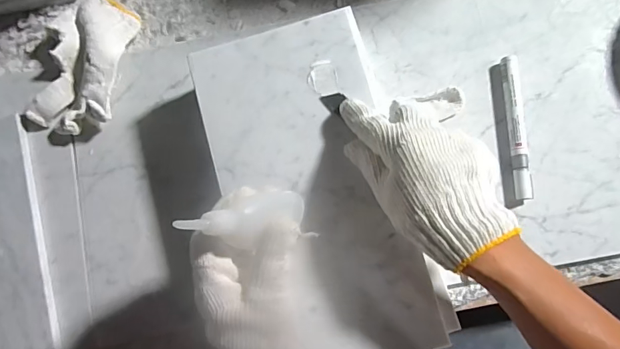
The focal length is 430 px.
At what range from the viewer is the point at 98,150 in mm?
464

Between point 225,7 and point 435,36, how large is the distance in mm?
235

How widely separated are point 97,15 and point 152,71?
82 mm

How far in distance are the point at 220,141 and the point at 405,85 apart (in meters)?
0.20

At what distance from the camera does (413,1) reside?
467mm

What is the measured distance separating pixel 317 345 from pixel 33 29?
1.555 feet

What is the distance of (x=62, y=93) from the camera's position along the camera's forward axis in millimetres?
465

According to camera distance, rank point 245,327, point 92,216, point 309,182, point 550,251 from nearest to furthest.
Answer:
point 245,327 < point 309,182 < point 550,251 < point 92,216

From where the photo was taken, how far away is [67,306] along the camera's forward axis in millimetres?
435

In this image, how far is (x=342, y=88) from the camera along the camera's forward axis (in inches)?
14.91

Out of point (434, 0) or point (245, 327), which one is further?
point (434, 0)

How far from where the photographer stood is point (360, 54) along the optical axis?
388mm

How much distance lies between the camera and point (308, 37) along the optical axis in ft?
1.28

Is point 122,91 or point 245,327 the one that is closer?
point 245,327

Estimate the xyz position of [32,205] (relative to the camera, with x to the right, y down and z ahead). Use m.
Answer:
(-0.290, 0.033, 0.454)

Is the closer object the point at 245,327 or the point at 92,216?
the point at 245,327

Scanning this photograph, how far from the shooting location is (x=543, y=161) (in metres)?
0.42

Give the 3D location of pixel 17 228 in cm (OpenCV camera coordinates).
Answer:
(-30.3, 5.6, 44.9)

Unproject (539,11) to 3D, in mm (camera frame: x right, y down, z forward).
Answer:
(240, -170, 445)

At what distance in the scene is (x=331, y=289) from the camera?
348 mm

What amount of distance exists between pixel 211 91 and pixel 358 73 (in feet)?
0.44

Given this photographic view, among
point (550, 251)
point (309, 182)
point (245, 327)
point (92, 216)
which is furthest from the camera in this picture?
point (92, 216)

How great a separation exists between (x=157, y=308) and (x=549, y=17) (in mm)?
501
